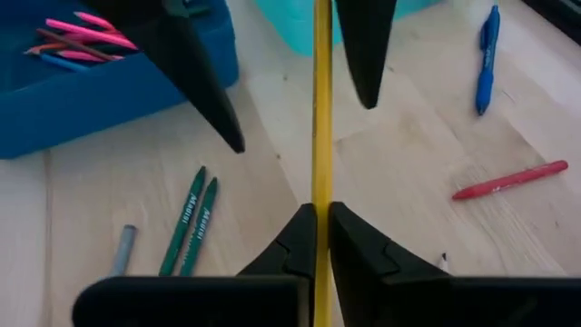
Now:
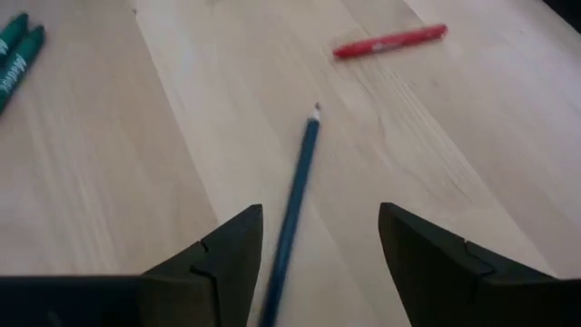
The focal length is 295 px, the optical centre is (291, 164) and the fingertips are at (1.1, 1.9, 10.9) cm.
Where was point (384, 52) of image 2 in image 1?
[501, 190]
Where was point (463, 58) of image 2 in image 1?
out of view
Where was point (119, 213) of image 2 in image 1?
out of view
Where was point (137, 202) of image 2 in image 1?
out of view
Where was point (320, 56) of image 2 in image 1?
[439, 199]
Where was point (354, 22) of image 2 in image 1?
[468, 156]
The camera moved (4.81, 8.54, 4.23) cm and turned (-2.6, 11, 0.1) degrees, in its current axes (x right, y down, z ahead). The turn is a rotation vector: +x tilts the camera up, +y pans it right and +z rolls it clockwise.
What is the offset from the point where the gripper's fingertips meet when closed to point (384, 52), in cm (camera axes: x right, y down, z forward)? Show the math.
Match in image 1: (501, 190)
Lens distortion: small
Without the rotation = (501, 190) rotated by (2.6, -11, -0.1) degrees = (425, 174)
Disparity in y = 174 - 52 = 122 px
Pixels from centre = 174 - 164 = 10 px
Depth = (focal length * move down - pixels from centre * move ahead) / disparity = (295 * 8.54 - 10 * 4.23) / 122 = (2519.3 - 42.3) / 122 = 2477 / 122 = 20.3 cm
Right of the camera = (x - centre x) * depth / focal length = (384 - 291) * 20.3 / 295 = 6.4 cm
Down from the camera = (y - centre y) * depth / focal length = (52 - 164) * 20.3 / 295 = -7.7 cm
From the fingertips = (right, down, depth) - fingertips = (6.4, -7.7, 20.3) - (1.1, 1.9, 10.9) = (5.3, -9.6, 9.4) cm
Between the fingers? no
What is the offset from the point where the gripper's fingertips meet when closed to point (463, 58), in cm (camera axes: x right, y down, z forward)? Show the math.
Match in image 1: out of view, so can't triangulate
Depth by eye ≈ 20.4 cm
Right of the camera = (x - centre x) * depth / focal length = (463 - 291) * 20.4 / 295 = 11.9 cm
Down from the camera = (y - centre y) * depth / focal length = (58 - 164) * 20.4 / 295 = -7.3 cm
From the fingertips = (right, down, depth) - fingertips = (11.9, -7.3, 20.4) - (1.1, 1.9, 10.9) = (10.8, -9.2, 9.5) cm
Between the fingers? no
